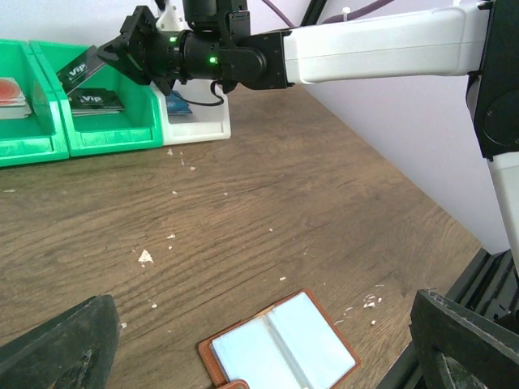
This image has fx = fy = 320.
- jaw alignment to the card holder at pixel (289, 346) (mm; count right and up as positive): [27, -210]
- end effector to the card holder at pixel (289, 346) axial (mm): 164
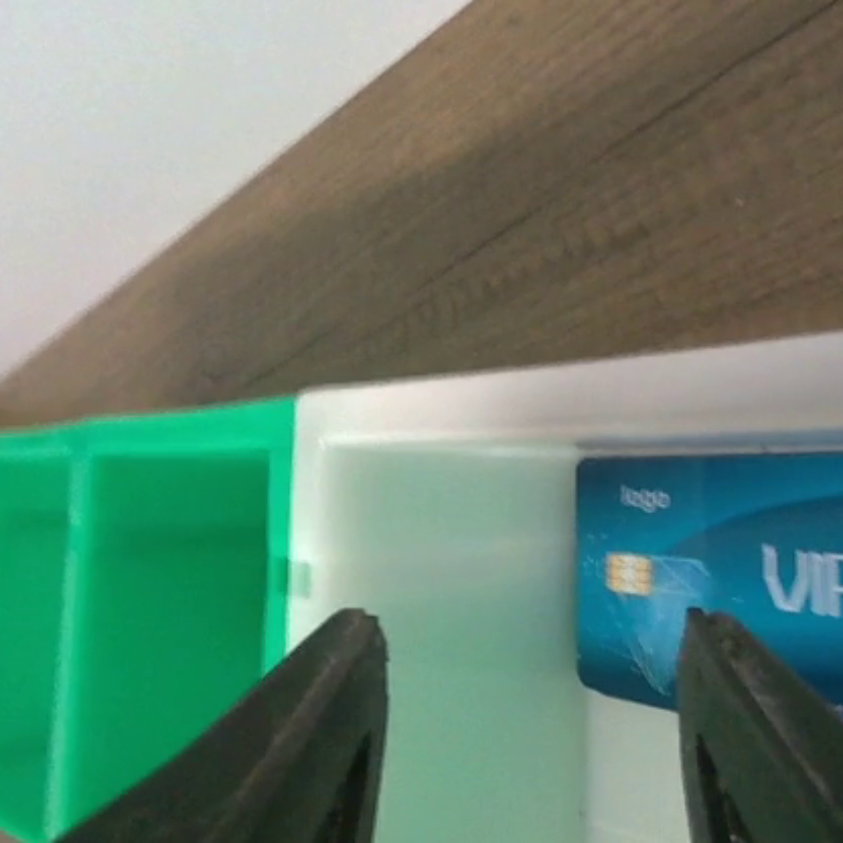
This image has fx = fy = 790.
- end effector to the bright blue credit card axial (mm): 54
